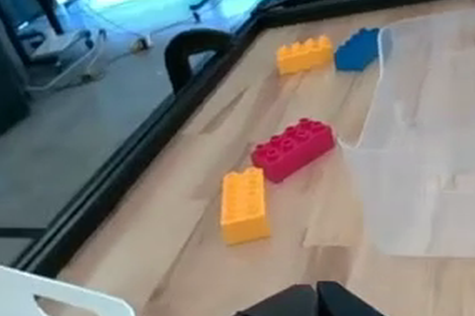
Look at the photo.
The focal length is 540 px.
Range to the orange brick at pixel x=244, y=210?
around 15.0 in
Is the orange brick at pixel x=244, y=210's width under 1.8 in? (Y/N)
Y
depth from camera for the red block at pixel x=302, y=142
around 17.5 in
